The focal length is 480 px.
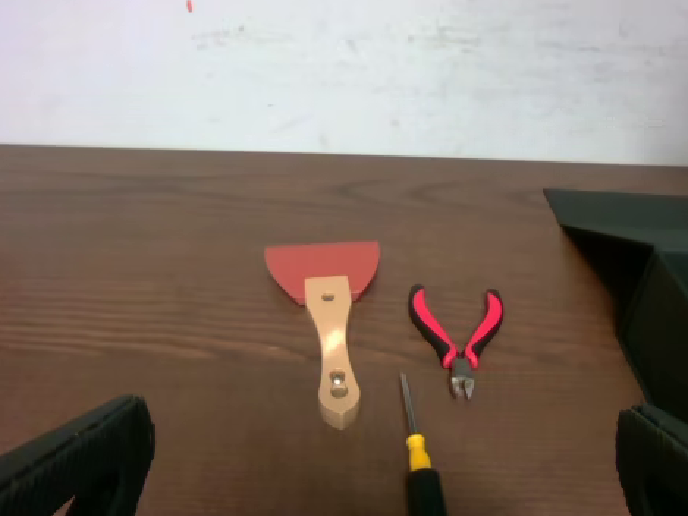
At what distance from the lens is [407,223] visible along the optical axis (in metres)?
0.479

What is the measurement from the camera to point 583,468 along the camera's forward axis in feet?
0.846

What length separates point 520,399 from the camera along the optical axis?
0.298 meters

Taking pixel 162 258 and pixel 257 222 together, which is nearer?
pixel 162 258

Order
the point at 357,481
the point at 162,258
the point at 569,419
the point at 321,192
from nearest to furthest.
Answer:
the point at 357,481, the point at 569,419, the point at 162,258, the point at 321,192

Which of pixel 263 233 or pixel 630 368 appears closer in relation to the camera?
pixel 630 368

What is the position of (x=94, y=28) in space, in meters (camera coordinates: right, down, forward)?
(-0.279, -0.259, 0.560)

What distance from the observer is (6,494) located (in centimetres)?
6.5

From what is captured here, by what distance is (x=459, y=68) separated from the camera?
54.3 cm

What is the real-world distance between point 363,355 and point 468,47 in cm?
38.6

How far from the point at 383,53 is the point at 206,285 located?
1.092ft

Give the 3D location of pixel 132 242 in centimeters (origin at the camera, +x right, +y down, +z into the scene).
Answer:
(-19.2, -1.4, 45.5)

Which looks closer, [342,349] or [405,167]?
[342,349]

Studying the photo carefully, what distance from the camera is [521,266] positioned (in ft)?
1.366

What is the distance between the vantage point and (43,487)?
0.071 meters

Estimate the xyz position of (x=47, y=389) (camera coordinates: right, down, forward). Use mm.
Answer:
(-186, 83, 317)

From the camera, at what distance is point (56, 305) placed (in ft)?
1.261

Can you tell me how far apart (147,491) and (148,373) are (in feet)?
0.282

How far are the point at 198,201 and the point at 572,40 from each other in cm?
45.1

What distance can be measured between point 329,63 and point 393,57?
0.075 metres

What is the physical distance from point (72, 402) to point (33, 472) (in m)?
0.275

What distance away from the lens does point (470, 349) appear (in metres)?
0.319

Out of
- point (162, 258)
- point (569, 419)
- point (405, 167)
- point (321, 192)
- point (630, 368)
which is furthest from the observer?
point (405, 167)
